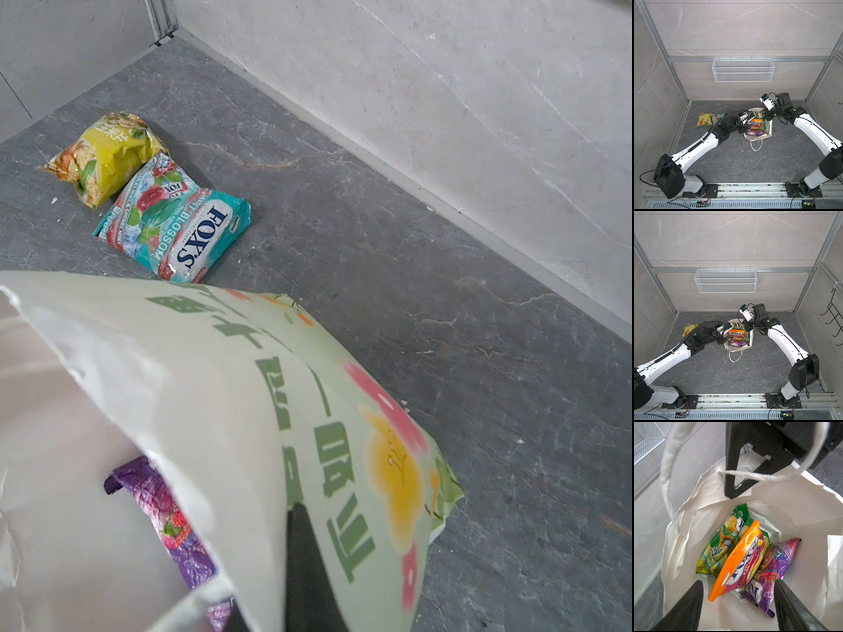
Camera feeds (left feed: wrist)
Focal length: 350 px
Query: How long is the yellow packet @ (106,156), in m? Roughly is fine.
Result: 0.11 m
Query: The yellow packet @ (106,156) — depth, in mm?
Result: 417 mm
